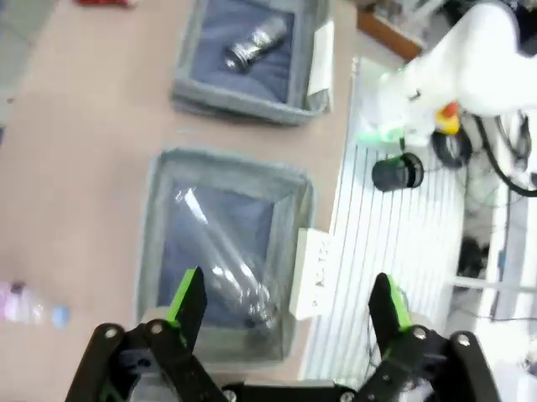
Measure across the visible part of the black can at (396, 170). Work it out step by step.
Real span: about 7.4 cm
Edges: (395, 156), (399, 189)
Span in the image = sqrt((399 - 395)^2 + (189 - 156)^2) = 33 px
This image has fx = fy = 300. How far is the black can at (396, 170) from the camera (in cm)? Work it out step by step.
Depth = focal length * real span / span in the image = 300 * 7.4 / 33 = 67.3 cm
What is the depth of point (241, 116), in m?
0.477
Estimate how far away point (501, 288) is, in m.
0.653
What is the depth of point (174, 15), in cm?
44.8
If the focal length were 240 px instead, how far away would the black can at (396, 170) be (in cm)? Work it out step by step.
Depth = focal length * real span / span in the image = 240 * 7.4 / 33 = 53.8 cm
